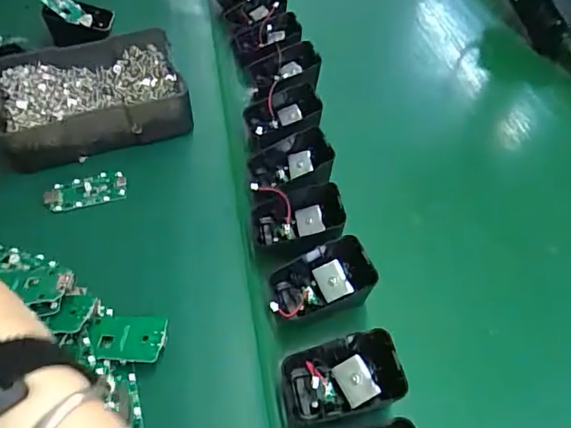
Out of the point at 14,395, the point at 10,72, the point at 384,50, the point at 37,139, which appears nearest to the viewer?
the point at 14,395

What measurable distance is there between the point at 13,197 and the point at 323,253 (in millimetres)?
304

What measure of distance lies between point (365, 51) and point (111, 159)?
1637mm

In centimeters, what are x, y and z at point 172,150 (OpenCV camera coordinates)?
(-10.7, -6.0, 46.0)

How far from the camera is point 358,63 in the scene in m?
1.973

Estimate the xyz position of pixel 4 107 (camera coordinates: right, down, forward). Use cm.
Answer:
(-24.2, -9.2, 41.7)

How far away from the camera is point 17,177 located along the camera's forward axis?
1.440 feet

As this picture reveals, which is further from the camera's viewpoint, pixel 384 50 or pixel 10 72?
pixel 384 50

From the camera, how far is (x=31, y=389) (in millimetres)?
194

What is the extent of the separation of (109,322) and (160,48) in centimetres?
28.7

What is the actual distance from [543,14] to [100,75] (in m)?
0.490

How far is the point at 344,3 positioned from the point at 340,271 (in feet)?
5.509

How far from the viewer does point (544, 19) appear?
559mm

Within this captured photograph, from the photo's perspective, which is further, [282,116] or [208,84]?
[208,84]

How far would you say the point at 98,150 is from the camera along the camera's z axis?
0.432m

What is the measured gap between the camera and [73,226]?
1.588ft

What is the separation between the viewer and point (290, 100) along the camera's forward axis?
45.7cm

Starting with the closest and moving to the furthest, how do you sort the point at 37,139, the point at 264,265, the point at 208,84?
the point at 264,265, the point at 37,139, the point at 208,84

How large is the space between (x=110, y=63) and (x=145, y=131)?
0.101 meters

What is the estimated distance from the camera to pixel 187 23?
1.919 feet

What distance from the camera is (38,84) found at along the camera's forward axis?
45.1 cm

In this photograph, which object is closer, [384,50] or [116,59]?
[116,59]

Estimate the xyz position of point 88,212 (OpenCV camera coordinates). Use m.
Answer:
(-0.193, -0.002, 0.476)
